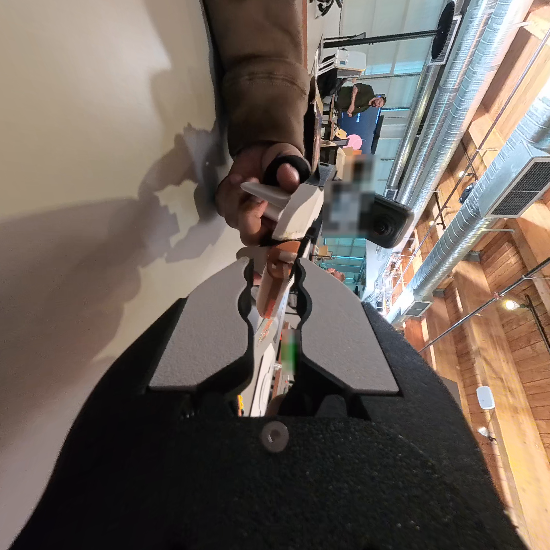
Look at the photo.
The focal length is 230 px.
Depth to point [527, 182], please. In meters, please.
approx. 2.122 meters
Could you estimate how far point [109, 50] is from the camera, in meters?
approx. 0.127 meters
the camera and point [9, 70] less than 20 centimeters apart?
yes
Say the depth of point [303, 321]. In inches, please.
approx. 3.7 inches
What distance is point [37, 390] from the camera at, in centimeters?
approx. 10.9 centimeters
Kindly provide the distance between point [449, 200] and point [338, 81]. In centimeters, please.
approx. 311.4 centimeters
